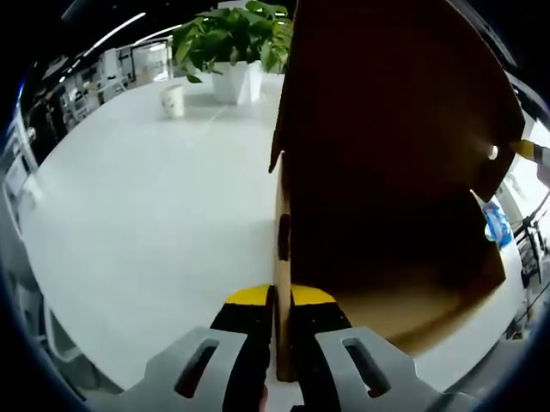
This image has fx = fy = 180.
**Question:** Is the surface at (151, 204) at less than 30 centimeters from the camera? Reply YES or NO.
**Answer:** YES

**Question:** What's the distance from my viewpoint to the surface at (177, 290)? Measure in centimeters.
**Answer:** ~14.5 centimeters

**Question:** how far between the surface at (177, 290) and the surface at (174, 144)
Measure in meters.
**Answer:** ~0.275 meters

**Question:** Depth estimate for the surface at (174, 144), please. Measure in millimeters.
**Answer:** ~298 millimeters

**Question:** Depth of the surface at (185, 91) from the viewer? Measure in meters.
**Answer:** ~0.554 meters

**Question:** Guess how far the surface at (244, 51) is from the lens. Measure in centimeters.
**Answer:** ~30.3 centimeters

